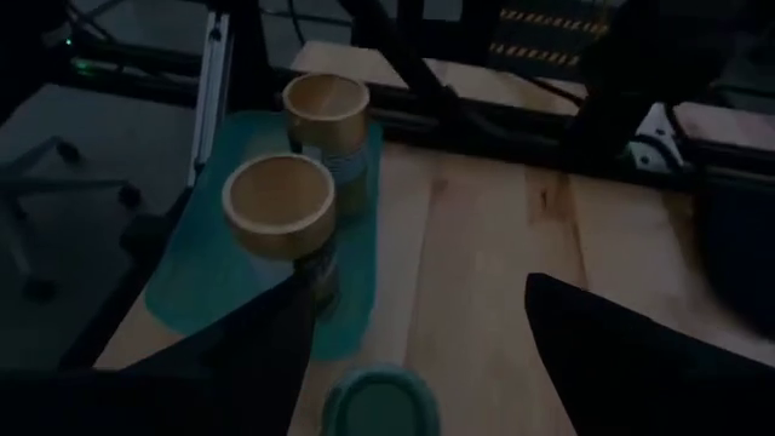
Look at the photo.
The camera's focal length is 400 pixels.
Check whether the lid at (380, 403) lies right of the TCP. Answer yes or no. No
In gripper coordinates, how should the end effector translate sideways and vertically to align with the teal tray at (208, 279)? Left: 120 millimetres, down: 60 millimetres
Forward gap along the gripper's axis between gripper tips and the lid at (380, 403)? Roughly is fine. Roughly 20 millimetres
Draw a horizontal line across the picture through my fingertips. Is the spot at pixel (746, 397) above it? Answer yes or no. No
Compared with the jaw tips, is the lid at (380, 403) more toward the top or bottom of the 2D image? Bottom
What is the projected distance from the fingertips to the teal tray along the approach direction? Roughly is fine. Roughly 113 millimetres
